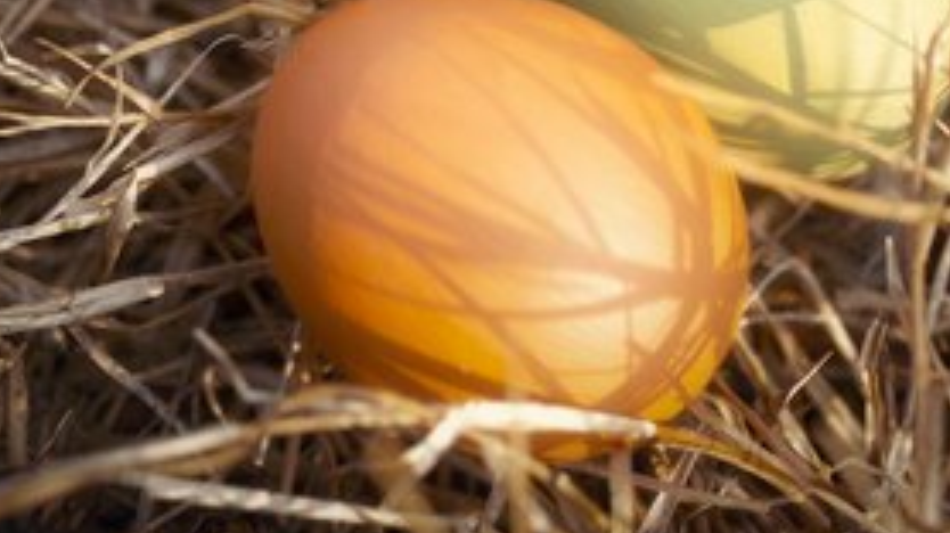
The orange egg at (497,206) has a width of 4.1 centimetres.
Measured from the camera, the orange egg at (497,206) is 24.8 centimetres away.
